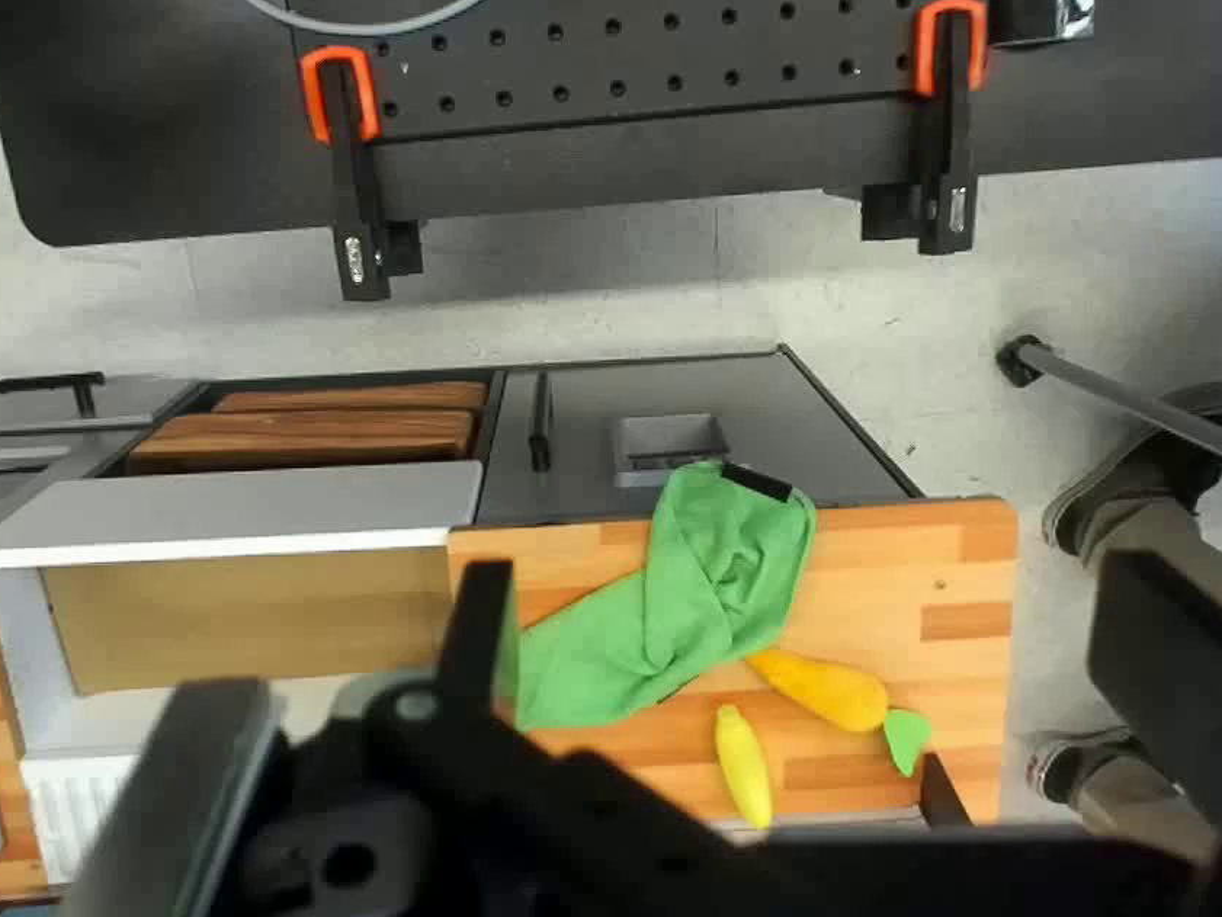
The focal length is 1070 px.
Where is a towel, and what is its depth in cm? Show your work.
Position in the image: (690, 615)
Opposite edges: (566, 725), (788, 487)
Size in the image = √((788 - 566)² + (725 - 487)²) = 325 px
Physical size ≈ 22.4 cm
Depth = focal length · physical size / size in the image = 1070 · 22.4 / 325 = 73.7 cm
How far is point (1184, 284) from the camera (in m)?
1.253
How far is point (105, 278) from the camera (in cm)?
120.7
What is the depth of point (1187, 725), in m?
0.136
